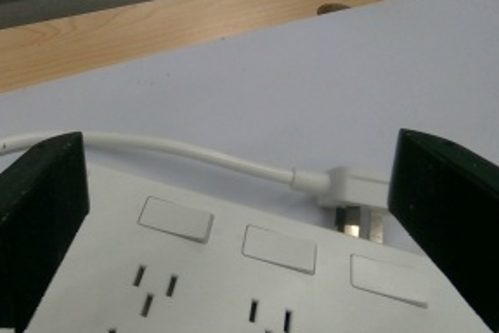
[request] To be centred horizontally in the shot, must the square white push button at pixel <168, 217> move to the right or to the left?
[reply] right
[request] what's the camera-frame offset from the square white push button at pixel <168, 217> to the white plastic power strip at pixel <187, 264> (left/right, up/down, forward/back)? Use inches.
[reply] right by 0.3; down by 0.6; back by 0.4
